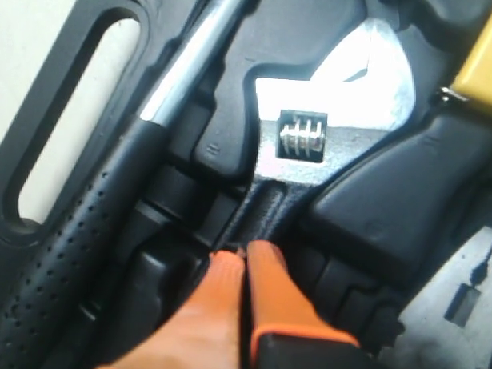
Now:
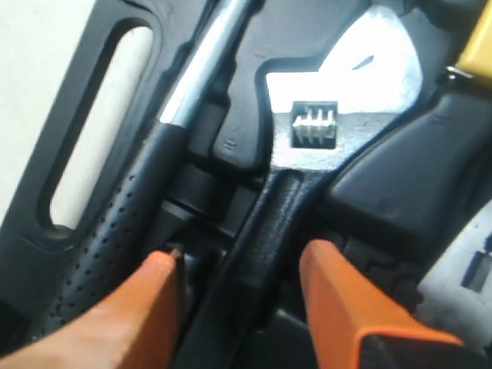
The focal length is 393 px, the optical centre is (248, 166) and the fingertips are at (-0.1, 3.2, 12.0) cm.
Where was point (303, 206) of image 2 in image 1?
[285, 219]
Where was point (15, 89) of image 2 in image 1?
out of view
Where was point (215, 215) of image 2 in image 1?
[192, 222]
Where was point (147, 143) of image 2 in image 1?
[124, 140]
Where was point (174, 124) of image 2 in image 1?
[154, 122]
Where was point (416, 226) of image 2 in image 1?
[401, 250]
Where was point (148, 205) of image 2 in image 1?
[120, 205]
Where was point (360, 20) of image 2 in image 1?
[355, 32]
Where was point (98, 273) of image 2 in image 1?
[60, 274]
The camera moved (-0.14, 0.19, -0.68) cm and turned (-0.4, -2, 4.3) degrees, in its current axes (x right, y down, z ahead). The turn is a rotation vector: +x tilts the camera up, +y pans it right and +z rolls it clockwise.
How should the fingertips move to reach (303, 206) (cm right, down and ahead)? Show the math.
Match in image 1: (285, 219)
Lens distortion: small
With the camera's turn undone = (285, 219) rotated by (0.4, 2, -4.3) degrees = (303, 213)
Parallax in y = 213 - 206 = 7 px, too small to triangulate
Estimated depth ≈ 13.4 cm
Right of the camera = (x - centre x) · depth / focal length = (303 - 248) · 13.4 / 393 = 1.9 cm
Down from the camera = (y - centre y) · depth / focal length = (206 - 166) · 13.4 / 393 = 1.4 cm
Offset = (right, down, depth) - fingertips = (1.9, 1.4, 13.4) - (-0.1, 3.2, 12.0) = (2.0, -1.8, 1.4) cm
Between the fingers? no
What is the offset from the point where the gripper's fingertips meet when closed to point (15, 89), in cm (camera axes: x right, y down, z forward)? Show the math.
Match in image 1: out of view, so can't triangulate
Estimated depth ≈ 20.9 cm
Right of the camera ≈ -12.2 cm
Down from the camera ≈ -4.1 cm
Offset = (right, down, depth) - fingertips = (-12.2, -4.1, 20.9) - (-0.1, 3.2, 12.0) = (-12.1, -7.3, 8.9) cm
Between the fingers? no
